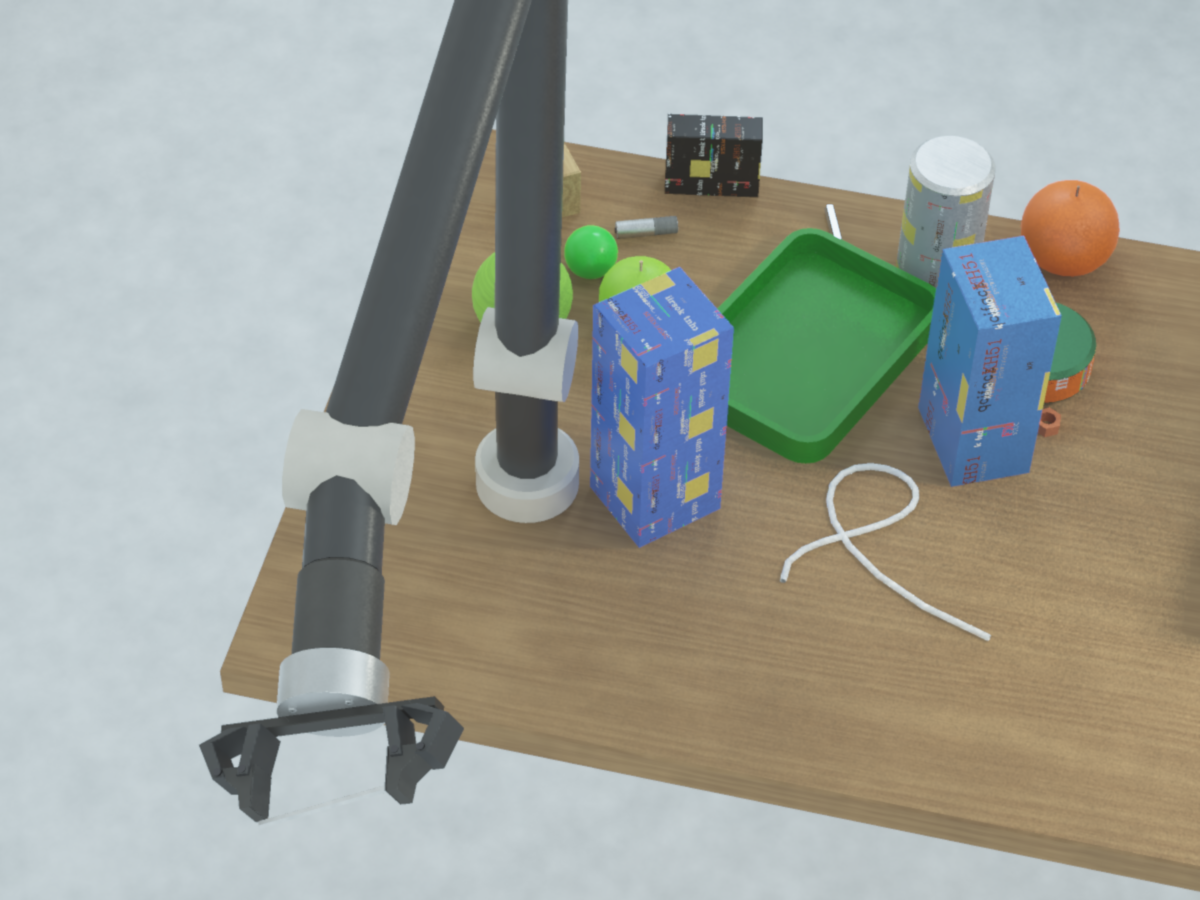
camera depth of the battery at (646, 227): 2.24m
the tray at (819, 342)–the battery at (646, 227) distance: 0.18m
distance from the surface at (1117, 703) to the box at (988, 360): 0.26m
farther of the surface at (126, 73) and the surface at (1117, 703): the surface at (126, 73)
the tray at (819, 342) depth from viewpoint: 2.17m
